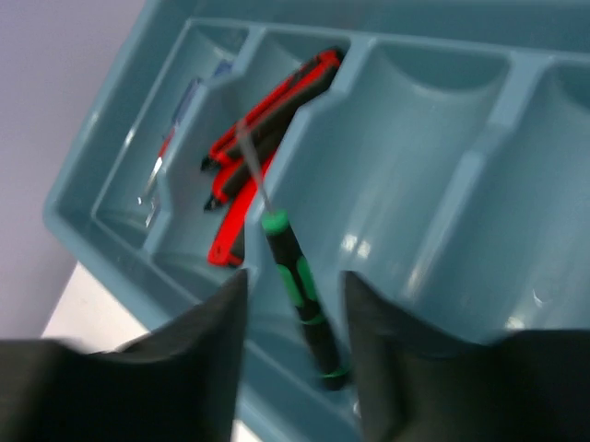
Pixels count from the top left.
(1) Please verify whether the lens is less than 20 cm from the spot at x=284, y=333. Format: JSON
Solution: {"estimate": false}
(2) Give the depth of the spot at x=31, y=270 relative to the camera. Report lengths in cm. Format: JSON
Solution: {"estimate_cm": 48.3}
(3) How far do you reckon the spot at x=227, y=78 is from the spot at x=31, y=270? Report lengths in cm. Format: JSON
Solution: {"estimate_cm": 38.5}
